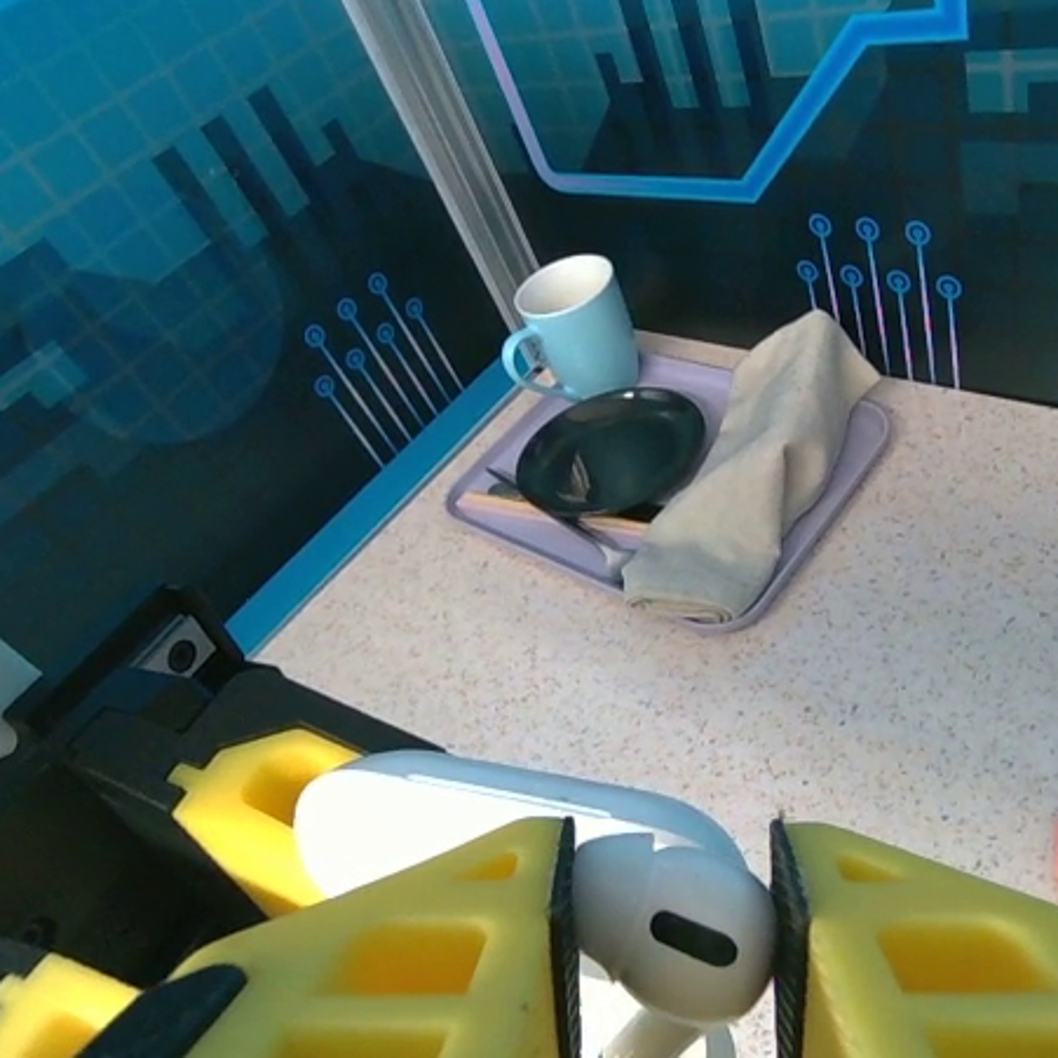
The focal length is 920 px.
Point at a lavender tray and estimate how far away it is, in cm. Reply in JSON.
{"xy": [843, 491], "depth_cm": 62.5}
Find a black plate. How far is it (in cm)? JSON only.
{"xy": [611, 449], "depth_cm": 72.0}
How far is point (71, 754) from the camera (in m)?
0.135
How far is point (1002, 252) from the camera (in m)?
0.574
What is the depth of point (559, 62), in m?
0.678
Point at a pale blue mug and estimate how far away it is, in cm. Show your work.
Location: (575, 324)
Edges: (548, 266), (580, 396)
Size in pixels = √((580 - 548)² + (396 - 266)²) = 134 px
Actual size ≈ 10.8 cm
Distance = focal length · actual size / size in pixels = 920 · 10.8 / 134 = 74.1 cm
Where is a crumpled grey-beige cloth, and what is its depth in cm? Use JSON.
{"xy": [756, 460], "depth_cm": 59.5}
